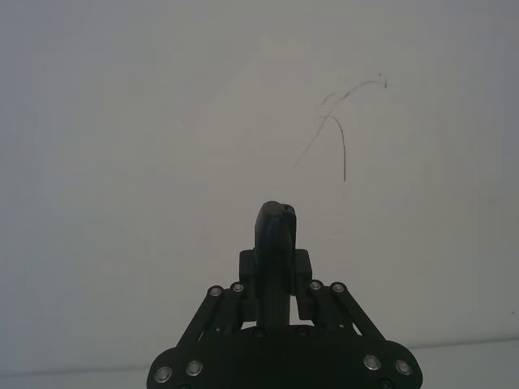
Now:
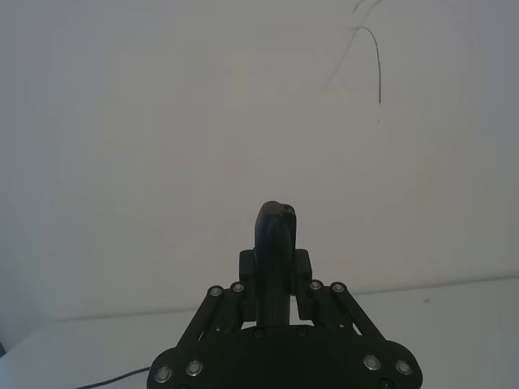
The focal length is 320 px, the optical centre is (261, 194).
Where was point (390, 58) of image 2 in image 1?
[352, 144]
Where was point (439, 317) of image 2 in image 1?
hidden
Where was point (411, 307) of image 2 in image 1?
hidden
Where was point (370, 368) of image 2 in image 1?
on the gripper
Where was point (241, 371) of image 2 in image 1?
on the gripper
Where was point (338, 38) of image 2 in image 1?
[310, 122]
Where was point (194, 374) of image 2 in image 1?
on the gripper
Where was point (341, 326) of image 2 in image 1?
on the gripper
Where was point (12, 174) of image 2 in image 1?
out of view
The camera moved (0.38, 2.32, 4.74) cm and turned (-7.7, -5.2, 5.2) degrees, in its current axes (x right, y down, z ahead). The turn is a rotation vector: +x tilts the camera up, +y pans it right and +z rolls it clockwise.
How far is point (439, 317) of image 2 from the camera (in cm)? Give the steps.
Match in image 1: hidden, so can't triangulate
Depth ≈ 47.6 cm
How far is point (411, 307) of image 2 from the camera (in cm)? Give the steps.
Match in image 1: hidden, so can't triangulate
Depth ≈ 50.7 cm
